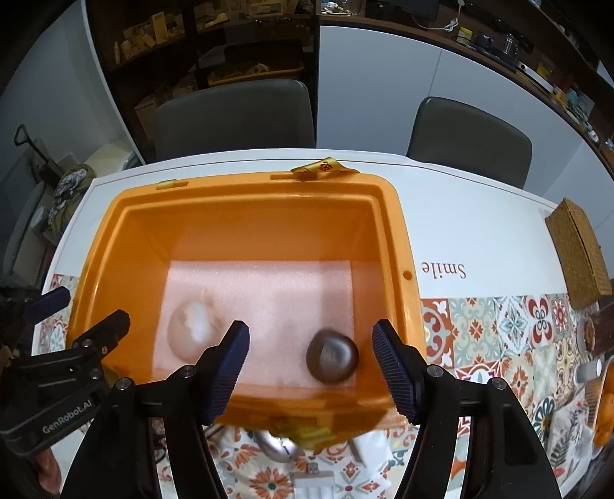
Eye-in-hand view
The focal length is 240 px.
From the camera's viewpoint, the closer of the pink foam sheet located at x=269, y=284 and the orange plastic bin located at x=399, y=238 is the orange plastic bin.
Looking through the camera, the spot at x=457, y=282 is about 30.6 cm away.
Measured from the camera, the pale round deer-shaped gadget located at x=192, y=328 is 23.0 cm away.
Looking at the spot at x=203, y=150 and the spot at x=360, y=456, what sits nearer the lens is the spot at x=360, y=456.
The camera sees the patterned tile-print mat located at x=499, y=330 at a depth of 26.9 cm.
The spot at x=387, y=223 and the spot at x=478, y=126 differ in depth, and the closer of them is the spot at x=387, y=223.
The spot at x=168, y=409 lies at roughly 5.4 cm from the camera.
